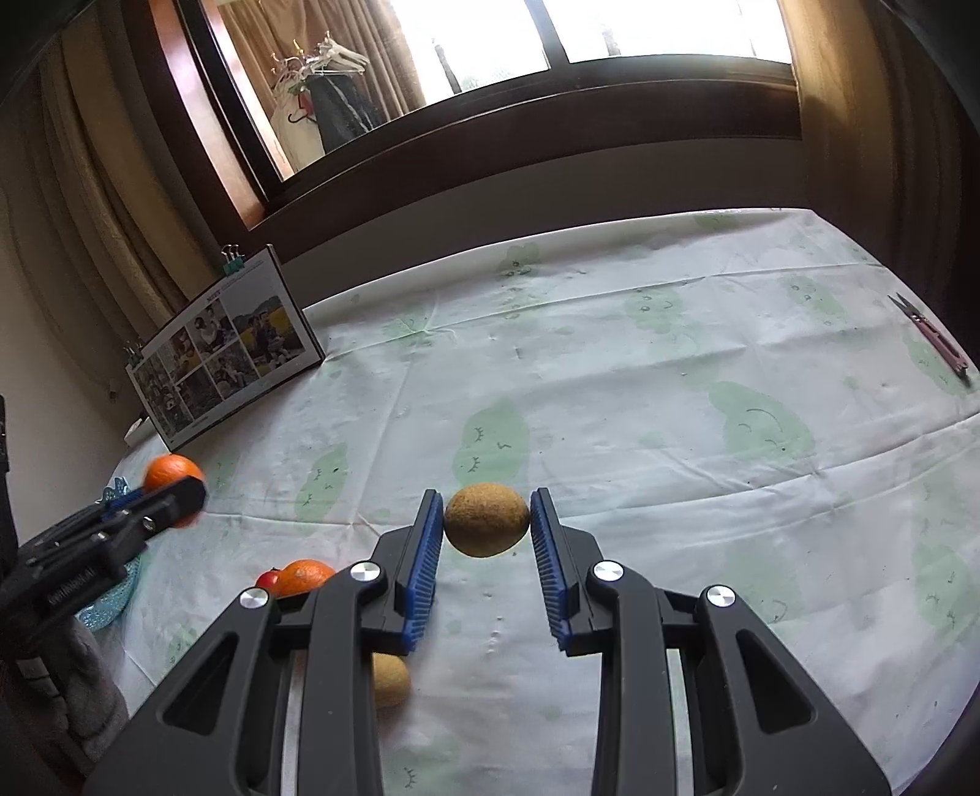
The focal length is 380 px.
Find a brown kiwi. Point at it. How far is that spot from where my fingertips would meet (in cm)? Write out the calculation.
Where the fingertips would meet: at (489, 508), depth ≈ 12.9 cm
Brown kiwi: at (486, 519), depth ≈ 10.8 cm
Ahead = object depth − fingertip depth = 10.8 − 12.9 = -2.1 cm
Right of the fingertips ≈ -0.1 cm
Down from the fingertips ≈ -0.2 cm
Straight-line distance = √(ahead² + right² + down²) = √((-2.1)² + (-0.1)² + (-0.2)²) = 2.1 cm
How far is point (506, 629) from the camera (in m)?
0.138
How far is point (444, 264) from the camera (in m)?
0.386
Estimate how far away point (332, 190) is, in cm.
60.2
